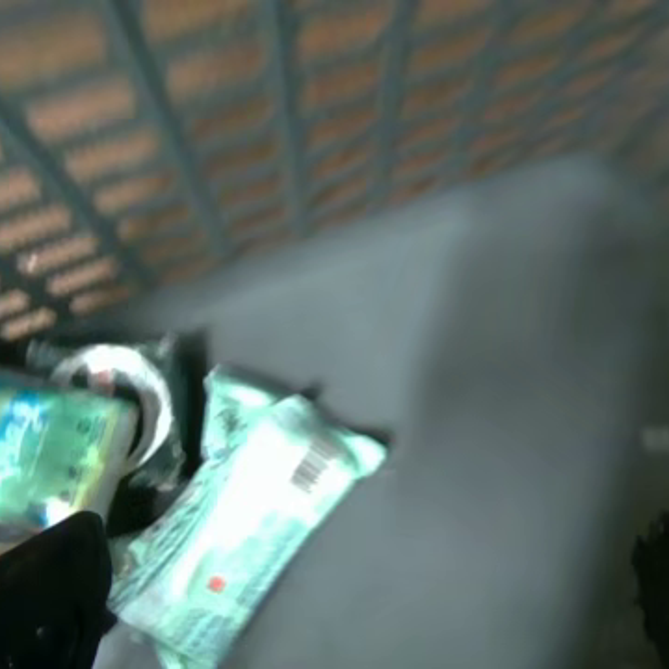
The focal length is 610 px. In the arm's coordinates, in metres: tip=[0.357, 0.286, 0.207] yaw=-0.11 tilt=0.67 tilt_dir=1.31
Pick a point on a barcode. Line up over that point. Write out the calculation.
Barcode: at (311, 467)
Spot straight below the gripper: (320, 491)
Error right in the picture ≈ -0.004 m
Error up in the picture ≈ 0.011 m
Picture right, in the arm's axes = (cos(yaw), sin(yaw)) = (cos(-0.11), sin(-0.11)) = (0.994, -0.110)
Picture up, in the arm's axes = (-sin(yaw), cos(yaw)) = (0.110, 0.994)
Move = error right · picture right + error up · picture up = -0.004 · (0.994, -0.110) + 0.011 · (0.110, 0.994) = (-0.003, 0.011) m
Goal = tip + move = (0.357, 0.286) + (-0.003, 0.011) = (0.354, 0.297) m
Distance to move = √((-0.003)² + 0.011²) = 0.011 m
Lined up already (within 0.02 m)? 0.011 < 0.02, so yes
